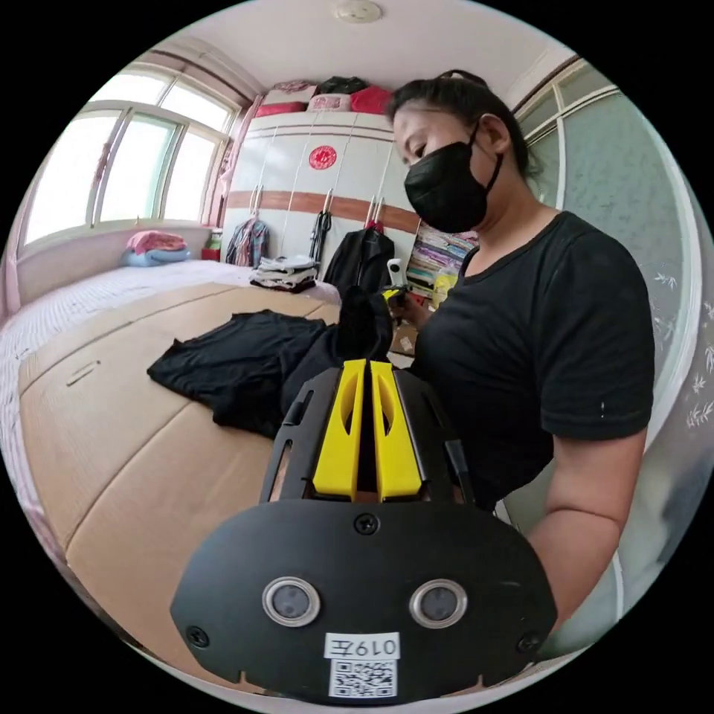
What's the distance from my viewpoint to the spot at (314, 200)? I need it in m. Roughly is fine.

2.0 m

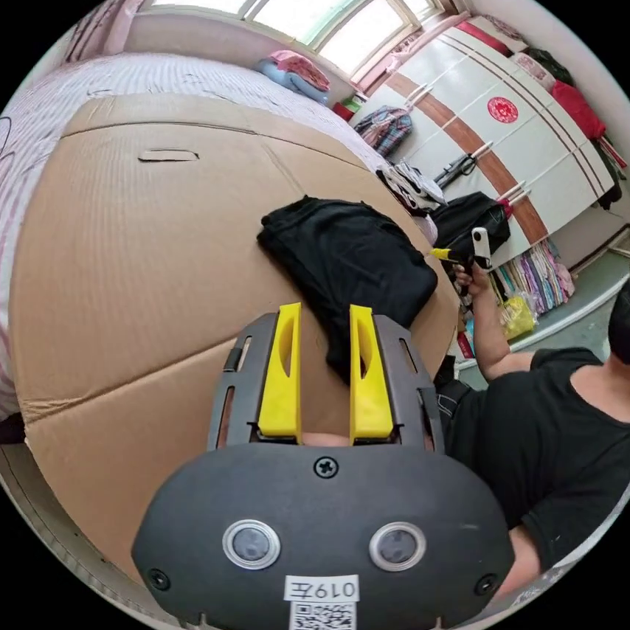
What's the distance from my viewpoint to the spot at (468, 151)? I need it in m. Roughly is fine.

1.4 m

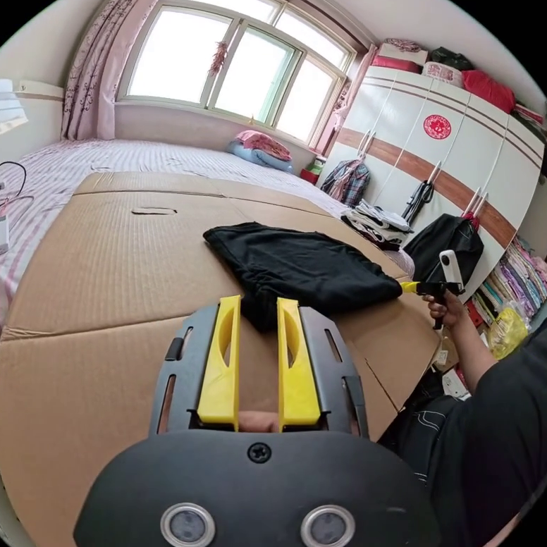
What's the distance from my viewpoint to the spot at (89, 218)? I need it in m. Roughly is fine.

0.3 m

